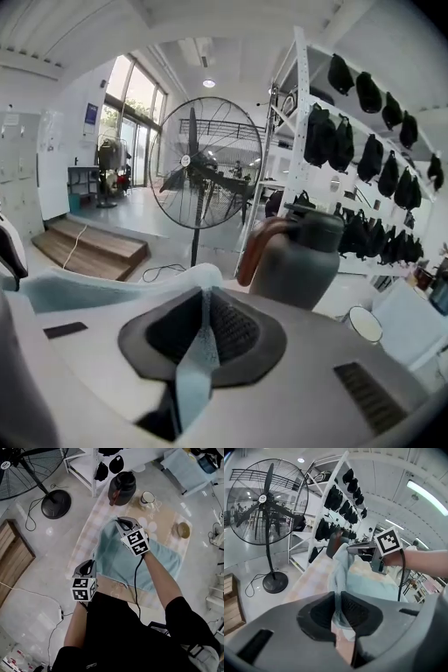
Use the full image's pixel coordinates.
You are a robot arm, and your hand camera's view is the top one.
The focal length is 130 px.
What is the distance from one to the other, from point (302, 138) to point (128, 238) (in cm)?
186.3

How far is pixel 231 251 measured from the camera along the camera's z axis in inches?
55.67

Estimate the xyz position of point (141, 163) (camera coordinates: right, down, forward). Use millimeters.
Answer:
(-3004, -2236, 4034)

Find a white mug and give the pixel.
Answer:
(362, 324)

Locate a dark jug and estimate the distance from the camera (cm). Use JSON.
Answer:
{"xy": [309, 254], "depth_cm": 17.9}

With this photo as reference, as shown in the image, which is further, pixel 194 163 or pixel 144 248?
pixel 144 248

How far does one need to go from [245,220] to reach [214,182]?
1886 millimetres

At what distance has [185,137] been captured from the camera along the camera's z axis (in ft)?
2.299

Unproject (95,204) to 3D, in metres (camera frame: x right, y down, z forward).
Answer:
(-2.649, -0.410, 1.990)

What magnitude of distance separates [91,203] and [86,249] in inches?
66.65

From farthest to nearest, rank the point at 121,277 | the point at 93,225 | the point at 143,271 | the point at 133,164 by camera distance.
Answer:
1. the point at 133,164
2. the point at 93,225
3. the point at 143,271
4. the point at 121,277

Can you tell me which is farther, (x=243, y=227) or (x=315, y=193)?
(x=243, y=227)

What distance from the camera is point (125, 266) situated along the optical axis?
107.0 centimetres

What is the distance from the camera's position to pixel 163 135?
2.376 ft

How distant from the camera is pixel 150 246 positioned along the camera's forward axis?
1.443 metres

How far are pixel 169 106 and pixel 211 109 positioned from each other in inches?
251.09

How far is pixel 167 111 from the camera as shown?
4466 mm

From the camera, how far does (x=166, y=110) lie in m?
4.442

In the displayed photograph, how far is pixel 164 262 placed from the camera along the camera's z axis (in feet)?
4.650
